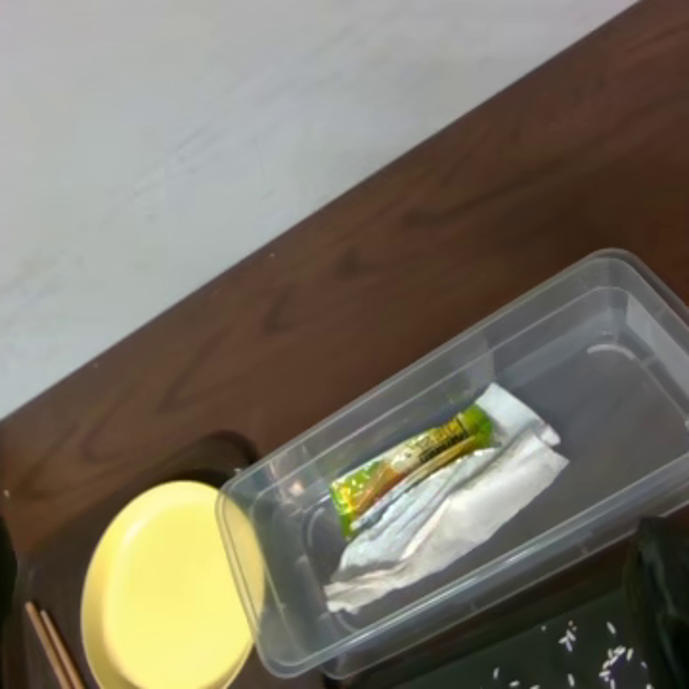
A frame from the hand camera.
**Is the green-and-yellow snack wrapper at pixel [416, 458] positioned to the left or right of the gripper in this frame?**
right

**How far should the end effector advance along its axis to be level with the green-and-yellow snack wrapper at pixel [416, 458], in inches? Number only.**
12.1

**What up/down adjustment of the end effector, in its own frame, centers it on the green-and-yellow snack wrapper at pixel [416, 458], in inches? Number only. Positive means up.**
-7.7

